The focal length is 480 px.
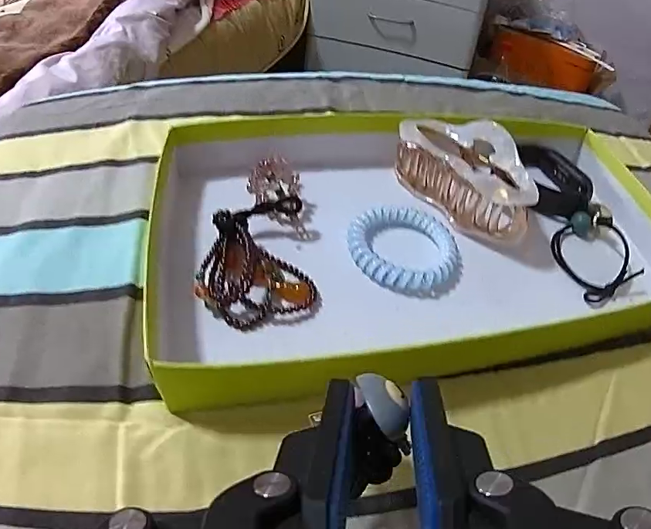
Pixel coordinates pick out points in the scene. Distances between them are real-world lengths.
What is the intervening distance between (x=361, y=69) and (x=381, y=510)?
40.97 inches

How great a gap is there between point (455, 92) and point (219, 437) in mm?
324

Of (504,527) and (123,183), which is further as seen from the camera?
(123,183)

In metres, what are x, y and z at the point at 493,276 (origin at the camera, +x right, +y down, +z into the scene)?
(0.084, 0.006, 0.227)

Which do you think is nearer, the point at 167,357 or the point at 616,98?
the point at 167,357

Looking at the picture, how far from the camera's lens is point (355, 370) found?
16.3 cm

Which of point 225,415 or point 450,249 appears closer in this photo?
point 225,415

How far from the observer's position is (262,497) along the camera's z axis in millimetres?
71

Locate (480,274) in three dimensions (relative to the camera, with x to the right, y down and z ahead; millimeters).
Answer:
(77, 5, 227)

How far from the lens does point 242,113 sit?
0.315 meters

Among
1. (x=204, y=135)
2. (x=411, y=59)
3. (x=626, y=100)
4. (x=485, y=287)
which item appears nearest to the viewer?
(x=485, y=287)

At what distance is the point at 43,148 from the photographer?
282 millimetres

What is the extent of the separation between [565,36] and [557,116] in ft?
3.300

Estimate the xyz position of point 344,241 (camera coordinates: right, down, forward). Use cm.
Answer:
(0.9, -1.1, 23.6)

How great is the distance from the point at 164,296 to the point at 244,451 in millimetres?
72

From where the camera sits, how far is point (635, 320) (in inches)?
7.57

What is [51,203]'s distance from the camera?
0.243m

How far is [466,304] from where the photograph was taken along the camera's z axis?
8.41 inches

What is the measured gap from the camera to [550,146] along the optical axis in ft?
0.970

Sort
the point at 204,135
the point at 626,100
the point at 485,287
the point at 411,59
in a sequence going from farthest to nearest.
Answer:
the point at 626,100, the point at 411,59, the point at 204,135, the point at 485,287

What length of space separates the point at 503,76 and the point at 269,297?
3.551 ft

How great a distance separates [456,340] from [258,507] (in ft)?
0.361

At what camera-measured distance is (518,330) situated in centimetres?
16.7
